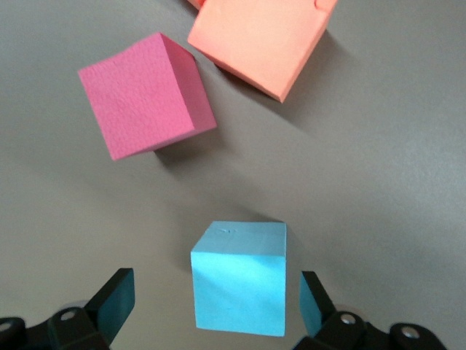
I need to move sideways to line up with the pinkish-red block at pixel <146, 92>, and the move is 4 centimeters to the left.
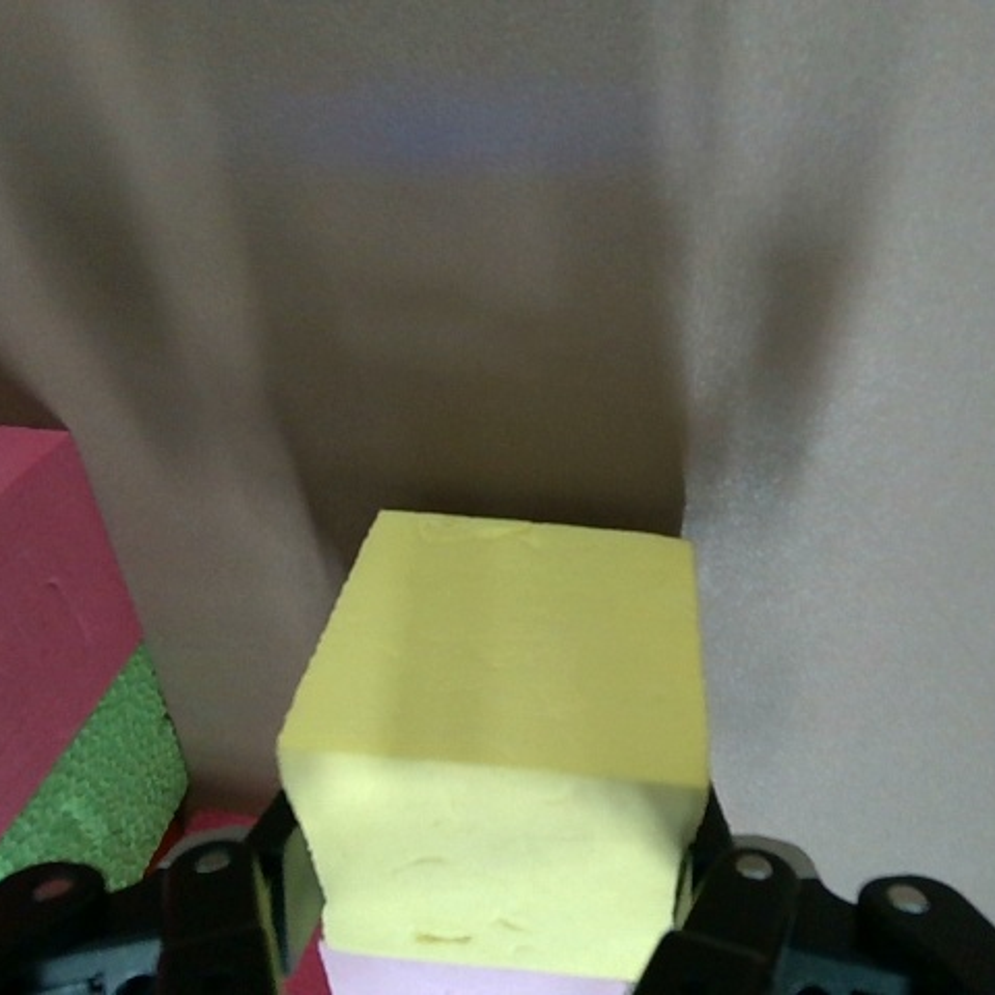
I need to move sideways to line up with the pink block at pixel <13, 627>, and the move is 10 centimeters to the left.
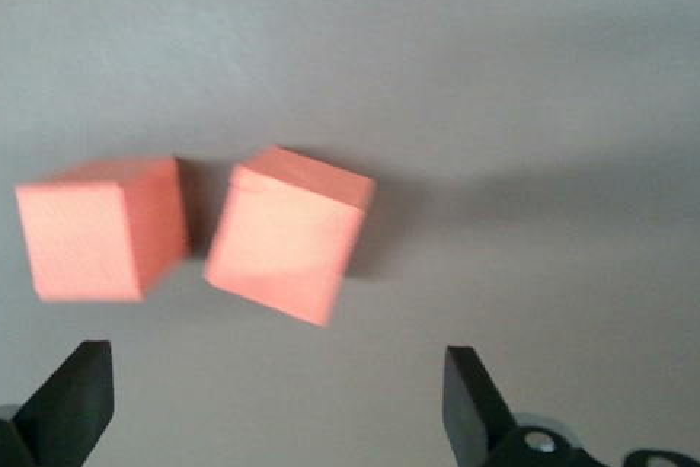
I need to move sideways to line up with the orange block at pixel <104, 227>, and the move is 9 centimeters to the left.
